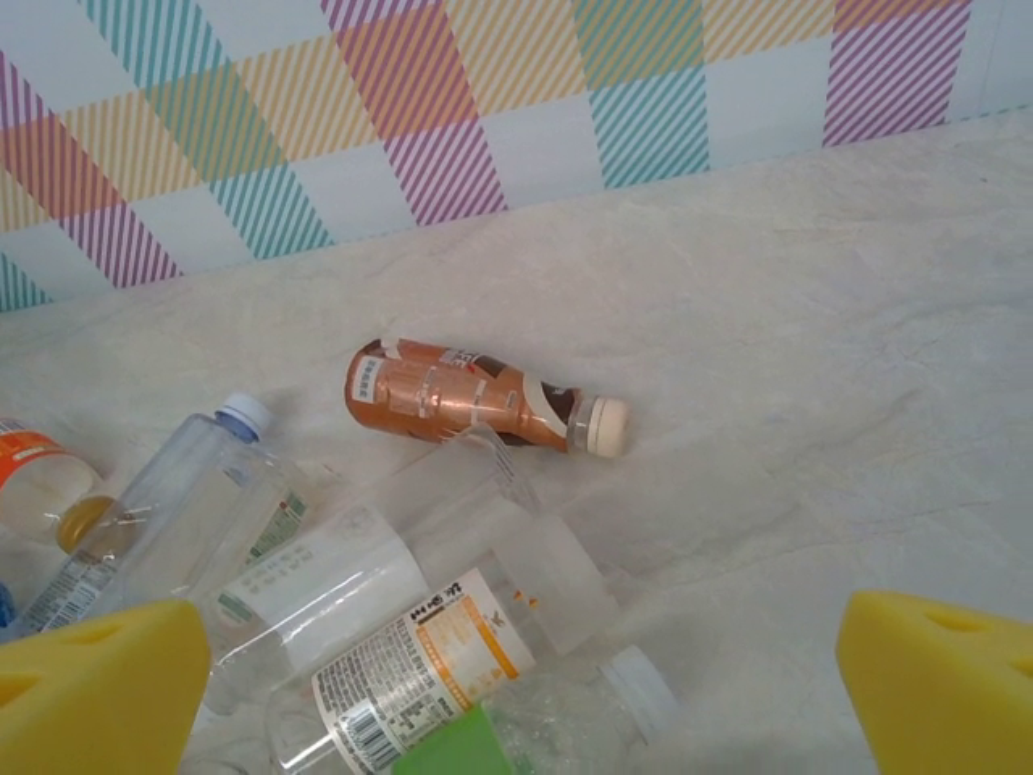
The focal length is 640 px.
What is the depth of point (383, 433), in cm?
42.1
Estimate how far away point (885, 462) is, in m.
0.32
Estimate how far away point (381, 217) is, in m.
0.58
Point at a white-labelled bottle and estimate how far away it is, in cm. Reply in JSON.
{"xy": [420, 654], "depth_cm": 25.8}
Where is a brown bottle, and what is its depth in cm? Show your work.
Pixel: (468, 404)
Edge pixels: (345, 377), (626, 428)
Size in pixels = √((626 - 345)² + (428 - 377)²) = 286 px
True size ≈ 16.5 cm
Distance from the camera = focal length × true size / size in pixels = 640 × 16.5 / 286 = 36.9 cm
